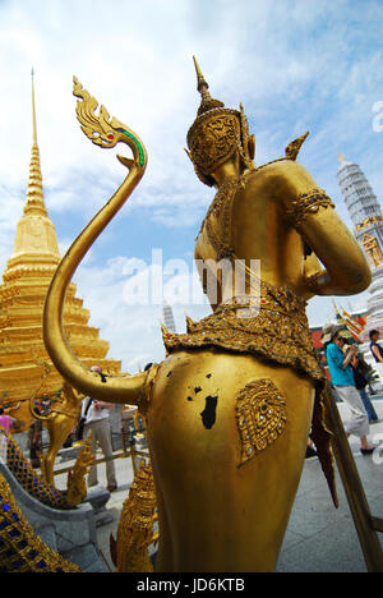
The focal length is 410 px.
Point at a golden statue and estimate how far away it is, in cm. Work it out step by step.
Pixel: (227, 353)
Edge pixels: (197, 65), (224, 567)
Apparent size = √((224 − 197)² + (567 − 65)²) = 503 px
Physical size ≈ 163.9 cm
Depth = focal length × physical size / apparent size = 410 × 163.9 / 503 = 133.6 cm
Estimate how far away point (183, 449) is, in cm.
118.6
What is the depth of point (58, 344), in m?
1.44
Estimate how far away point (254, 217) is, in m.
1.62
